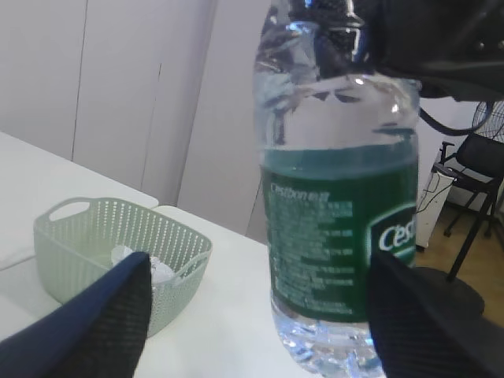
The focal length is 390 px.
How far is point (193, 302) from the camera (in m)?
0.554
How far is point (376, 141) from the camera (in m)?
0.121
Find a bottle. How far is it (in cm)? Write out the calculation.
Location: (336, 121)
Edges: (263, 189), (416, 189)
Size in pixels = 416 − 263 = 153 px
True size ≈ 5.2 cm
Depth = focal length × true size ÷ size in pixels = 390 × 5.2 ÷ 153 = 13.3 cm
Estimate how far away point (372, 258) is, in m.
0.113
